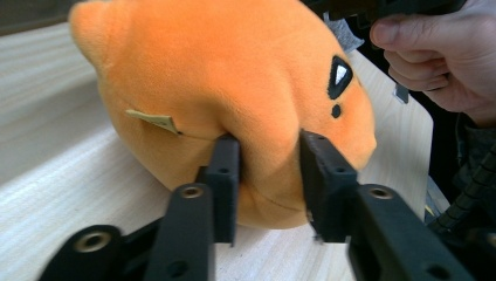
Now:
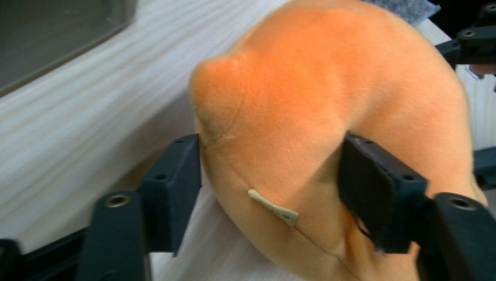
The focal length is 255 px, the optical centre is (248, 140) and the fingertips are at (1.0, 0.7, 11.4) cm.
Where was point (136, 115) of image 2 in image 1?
[66, 83]
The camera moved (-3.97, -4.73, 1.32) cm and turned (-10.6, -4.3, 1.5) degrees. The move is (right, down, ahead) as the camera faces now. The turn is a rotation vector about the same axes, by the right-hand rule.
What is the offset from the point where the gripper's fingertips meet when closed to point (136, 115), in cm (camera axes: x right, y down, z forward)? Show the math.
Same point in image 1: (66, 83)
Lens distortion: small
Corrected for the turn = (66, 83) rotated by (10.6, 4.3, -1.5) degrees = (82, 40)
Shift in y = 40 - 115 = -75 px
Pixels from centre = 40 - 140 = -100 px
Depth = (focal length * move down - pixels from centre * move ahead) / shift = (255 * (-4.73) - (-100) * 1.32) / (-75) = (-1206.15 - (-132)) / (-75) = -1074.15 / (-75) = 14.3 cm
Right of the camera = (x - centre x) * depth / focal length = (136 - 248) * 14.3 / 255 = -6.3 cm
Down from the camera = (y - centre y) * depth / focal length = (115 - 140) * 14.3 / 255 = -1.4 cm
Offset = (right, down, depth) - fingertips = (-6.3, -1.4, 14.3) - (1.0, 0.7, 11.4) = (-7.3, -2.1, 2.9) cm
If I closed now, would that point be between the fingertips? no
